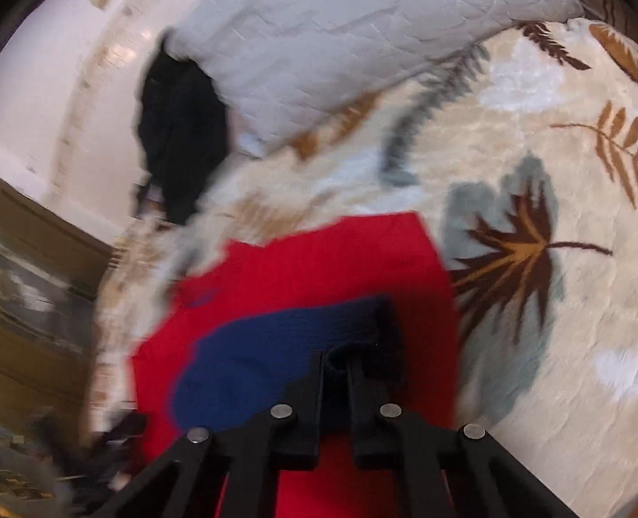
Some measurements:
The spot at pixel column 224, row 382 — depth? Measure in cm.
16.4 centimetres
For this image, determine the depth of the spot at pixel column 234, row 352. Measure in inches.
6.8 inches
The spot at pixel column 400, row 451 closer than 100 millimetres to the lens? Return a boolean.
true
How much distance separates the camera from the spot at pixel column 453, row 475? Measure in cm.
5.3 centimetres
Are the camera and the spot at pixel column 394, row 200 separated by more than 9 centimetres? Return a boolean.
true
